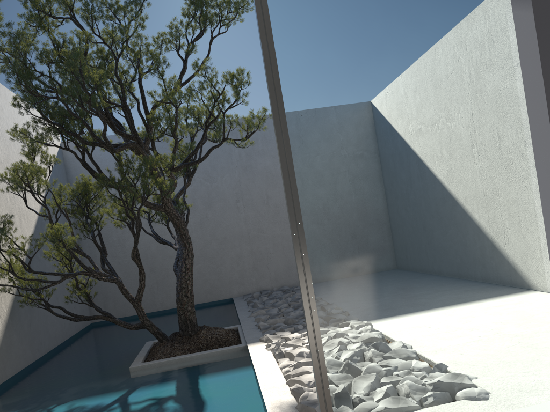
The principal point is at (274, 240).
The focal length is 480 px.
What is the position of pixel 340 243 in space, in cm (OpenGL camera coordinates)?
(22, -1, -161)

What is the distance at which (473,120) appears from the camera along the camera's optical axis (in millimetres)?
1670

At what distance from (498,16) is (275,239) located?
233 inches

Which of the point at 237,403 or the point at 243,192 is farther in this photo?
the point at 243,192

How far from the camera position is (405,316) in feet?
5.38

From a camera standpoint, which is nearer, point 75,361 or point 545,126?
point 545,126

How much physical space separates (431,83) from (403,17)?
24 cm

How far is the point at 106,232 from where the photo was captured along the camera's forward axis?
23.5ft

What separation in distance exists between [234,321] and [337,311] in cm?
414

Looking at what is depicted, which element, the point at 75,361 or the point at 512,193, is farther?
the point at 75,361

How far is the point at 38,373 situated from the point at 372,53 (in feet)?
14.2

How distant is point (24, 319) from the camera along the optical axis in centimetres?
480

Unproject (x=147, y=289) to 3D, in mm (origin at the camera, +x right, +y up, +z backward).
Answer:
(-1946, -757, -7248)

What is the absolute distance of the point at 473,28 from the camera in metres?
1.67

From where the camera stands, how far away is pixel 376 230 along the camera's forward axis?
163 centimetres

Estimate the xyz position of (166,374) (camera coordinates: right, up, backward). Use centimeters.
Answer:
(-85, -106, -373)

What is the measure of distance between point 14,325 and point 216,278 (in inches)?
128

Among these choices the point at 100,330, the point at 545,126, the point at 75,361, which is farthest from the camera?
the point at 100,330

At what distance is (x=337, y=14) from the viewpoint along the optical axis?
5.28 feet

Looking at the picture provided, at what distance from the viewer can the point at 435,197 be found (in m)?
1.65

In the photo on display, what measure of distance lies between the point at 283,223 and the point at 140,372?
13.2 feet

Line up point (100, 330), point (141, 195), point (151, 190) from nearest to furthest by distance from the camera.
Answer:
1. point (151, 190)
2. point (141, 195)
3. point (100, 330)

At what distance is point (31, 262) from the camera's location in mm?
5240
